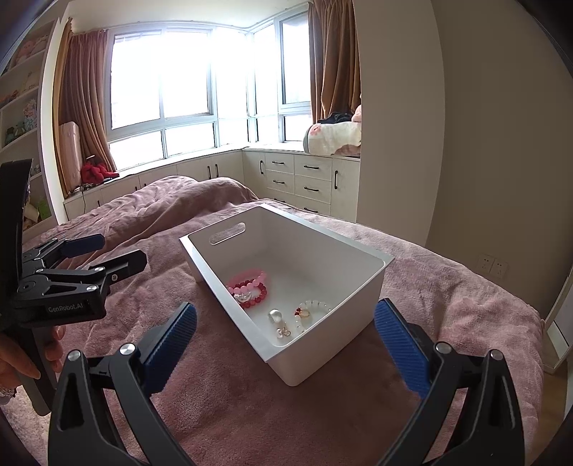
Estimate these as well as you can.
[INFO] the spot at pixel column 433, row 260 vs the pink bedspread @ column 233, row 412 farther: spot at pixel column 433, row 260
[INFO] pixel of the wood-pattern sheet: not found
